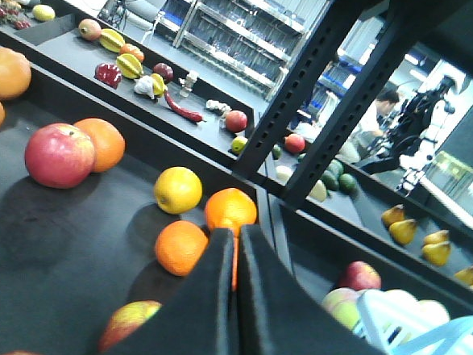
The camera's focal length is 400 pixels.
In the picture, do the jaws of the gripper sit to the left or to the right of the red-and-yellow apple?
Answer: Right
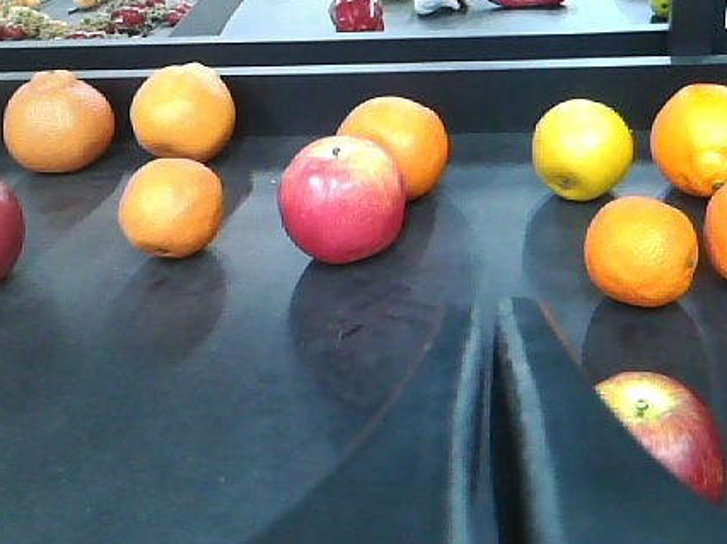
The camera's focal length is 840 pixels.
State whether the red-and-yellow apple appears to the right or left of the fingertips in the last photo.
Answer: Right
